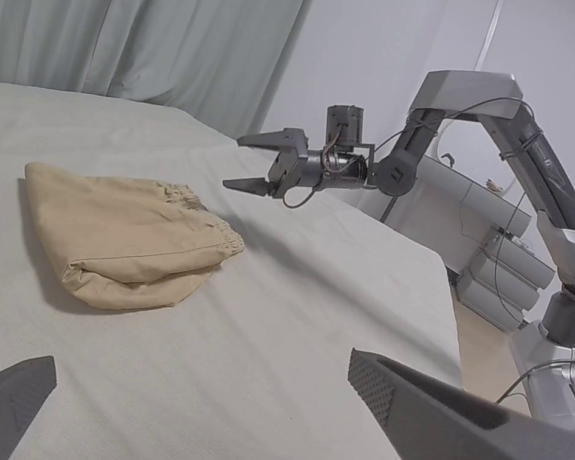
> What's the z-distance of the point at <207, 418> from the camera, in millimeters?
235 millimeters
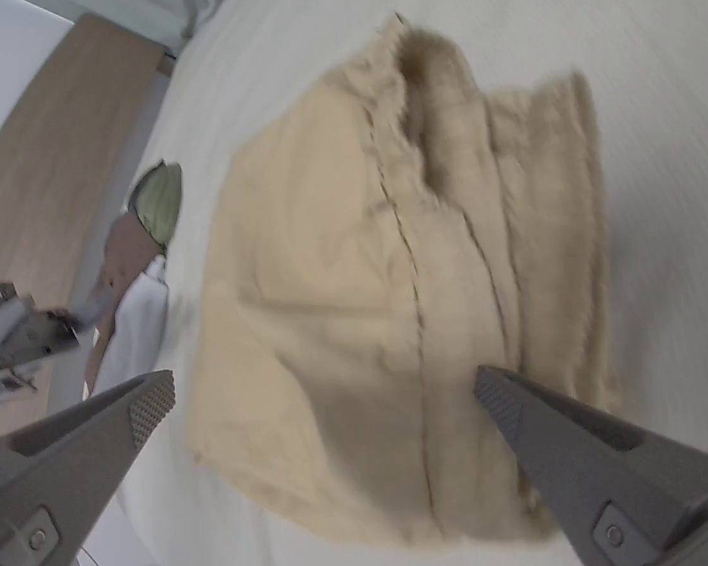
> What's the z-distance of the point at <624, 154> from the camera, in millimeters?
96 millimeters
